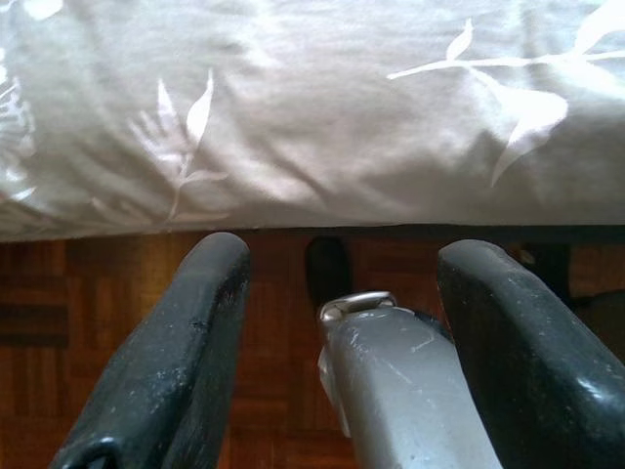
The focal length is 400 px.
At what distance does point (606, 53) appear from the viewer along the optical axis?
0.631 ft

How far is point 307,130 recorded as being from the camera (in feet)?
0.70

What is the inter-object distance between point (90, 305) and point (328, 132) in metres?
0.67

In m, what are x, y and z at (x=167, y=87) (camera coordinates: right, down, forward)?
(-0.079, -0.079, 0.212)

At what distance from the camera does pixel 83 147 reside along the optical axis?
225 mm

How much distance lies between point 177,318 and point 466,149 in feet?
0.61

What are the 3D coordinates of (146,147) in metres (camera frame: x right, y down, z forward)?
(-0.094, -0.048, 0.221)

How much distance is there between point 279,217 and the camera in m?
0.25

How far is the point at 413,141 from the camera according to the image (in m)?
0.21

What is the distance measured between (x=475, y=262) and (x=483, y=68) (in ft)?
0.51

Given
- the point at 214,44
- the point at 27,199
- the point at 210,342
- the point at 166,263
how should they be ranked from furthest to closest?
the point at 166,263 → the point at 27,199 → the point at 214,44 → the point at 210,342

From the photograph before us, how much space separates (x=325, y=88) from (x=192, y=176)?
0.09m

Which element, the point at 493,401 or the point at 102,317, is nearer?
the point at 493,401

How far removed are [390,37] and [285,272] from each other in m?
0.52

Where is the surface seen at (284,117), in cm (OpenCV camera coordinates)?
(-1.5, -6.2, 21.2)

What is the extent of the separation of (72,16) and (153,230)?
13.1cm

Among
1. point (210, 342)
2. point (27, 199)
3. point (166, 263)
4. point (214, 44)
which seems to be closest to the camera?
point (210, 342)

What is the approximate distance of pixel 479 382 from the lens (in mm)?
83

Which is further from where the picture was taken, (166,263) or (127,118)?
(166,263)

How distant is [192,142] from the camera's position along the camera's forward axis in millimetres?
219

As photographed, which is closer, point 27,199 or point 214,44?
point 214,44

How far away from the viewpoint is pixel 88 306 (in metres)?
0.70

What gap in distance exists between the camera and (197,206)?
0.788 ft
